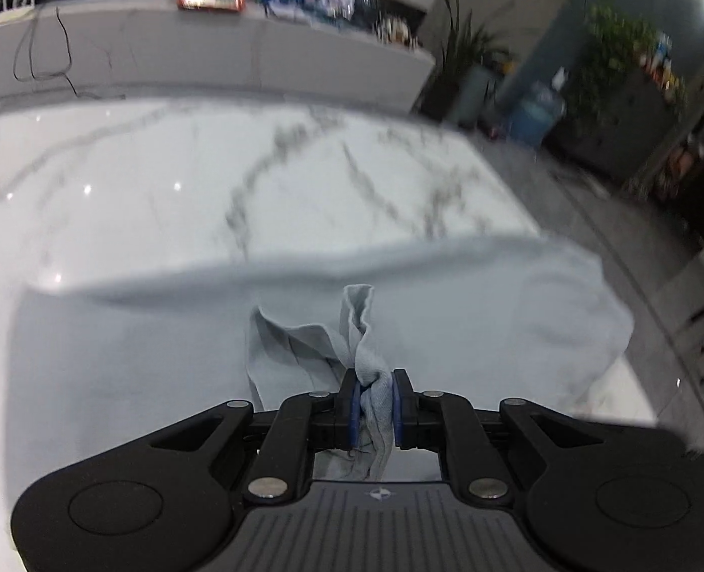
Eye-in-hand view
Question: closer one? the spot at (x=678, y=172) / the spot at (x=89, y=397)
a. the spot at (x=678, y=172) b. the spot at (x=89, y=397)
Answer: b. the spot at (x=89, y=397)

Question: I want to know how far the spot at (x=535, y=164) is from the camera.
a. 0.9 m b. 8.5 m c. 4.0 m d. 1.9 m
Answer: d. 1.9 m

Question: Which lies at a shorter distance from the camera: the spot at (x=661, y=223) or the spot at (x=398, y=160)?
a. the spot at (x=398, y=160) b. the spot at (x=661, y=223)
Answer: a. the spot at (x=398, y=160)

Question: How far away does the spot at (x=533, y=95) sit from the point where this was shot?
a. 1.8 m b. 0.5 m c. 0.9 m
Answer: a. 1.8 m

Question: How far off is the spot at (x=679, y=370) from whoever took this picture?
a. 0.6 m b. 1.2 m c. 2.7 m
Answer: b. 1.2 m

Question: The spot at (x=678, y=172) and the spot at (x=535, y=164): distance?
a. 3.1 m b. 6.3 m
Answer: a. 3.1 m

